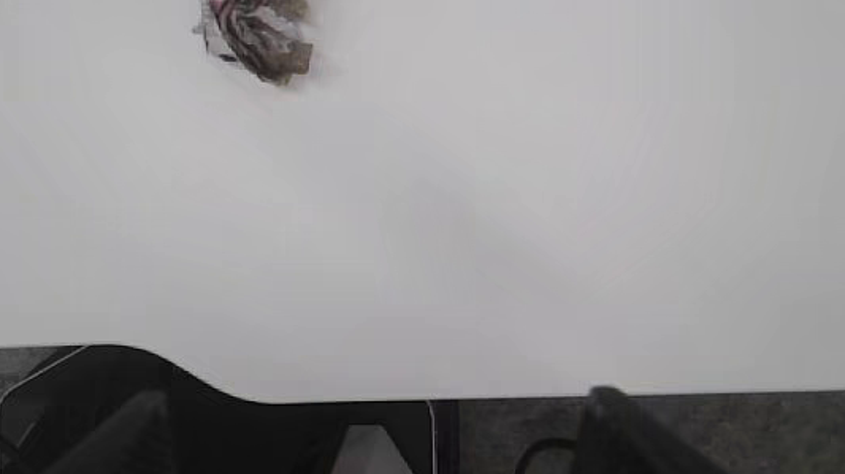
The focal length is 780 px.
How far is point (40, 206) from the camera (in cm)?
29.8
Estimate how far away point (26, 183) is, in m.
0.298
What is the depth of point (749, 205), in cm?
27.1
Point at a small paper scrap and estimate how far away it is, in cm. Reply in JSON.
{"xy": [252, 5], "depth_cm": 26.4}
